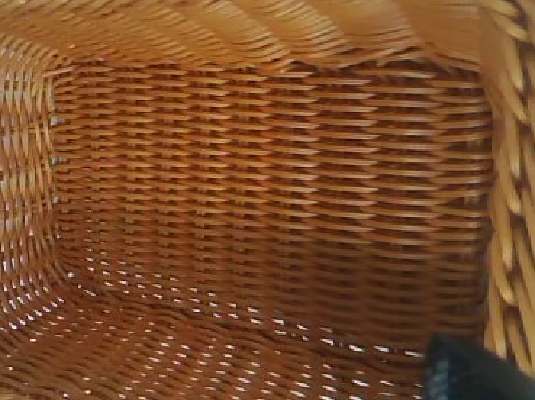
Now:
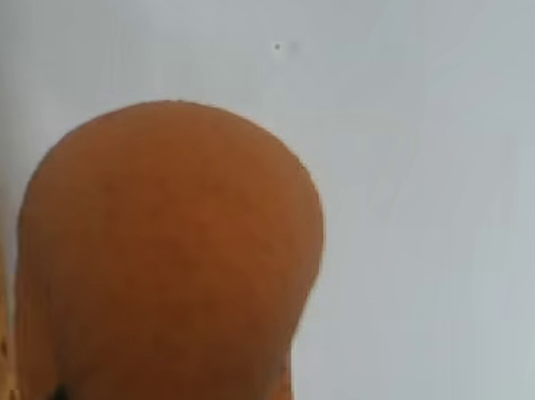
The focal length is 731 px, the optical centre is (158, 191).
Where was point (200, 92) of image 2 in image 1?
out of view
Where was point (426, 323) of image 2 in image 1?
out of view
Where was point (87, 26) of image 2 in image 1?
out of view
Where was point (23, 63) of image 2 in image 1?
out of view
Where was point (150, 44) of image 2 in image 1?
out of view
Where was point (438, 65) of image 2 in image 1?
out of view
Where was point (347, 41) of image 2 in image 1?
out of view
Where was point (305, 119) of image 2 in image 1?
out of view
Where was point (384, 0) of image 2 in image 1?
out of view
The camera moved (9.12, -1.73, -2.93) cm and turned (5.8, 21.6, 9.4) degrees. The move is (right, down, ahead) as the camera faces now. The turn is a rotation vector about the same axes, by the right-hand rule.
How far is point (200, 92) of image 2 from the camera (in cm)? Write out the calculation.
Same point in image 1: out of view, so can't triangulate
Depth by eye ≈ 29.3 cm
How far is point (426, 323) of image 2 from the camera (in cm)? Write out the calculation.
Same point in image 1: out of view, so can't triangulate
Depth by eye ≈ 28.0 cm
